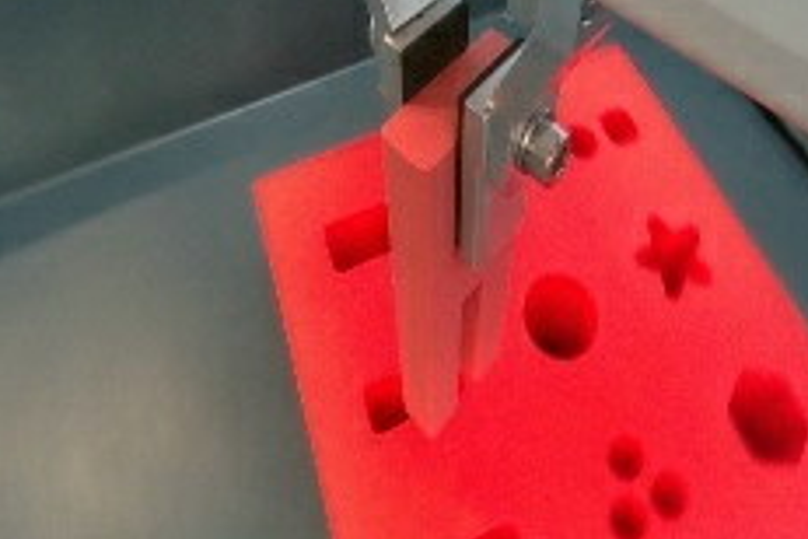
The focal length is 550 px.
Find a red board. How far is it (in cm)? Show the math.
Position in the image: (655, 442)
Edge pixels: (323, 492), (798, 314)
Apparent span = sqrt((798 - 323)^2 + (492 - 314)^2) = 507 px
True span: about 23.0 cm
Depth = focal length * true span / apparent span = 550 * 23.0 / 507 = 25.0 cm
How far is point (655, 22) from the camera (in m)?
0.073
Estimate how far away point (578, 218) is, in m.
0.282
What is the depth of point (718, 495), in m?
0.225
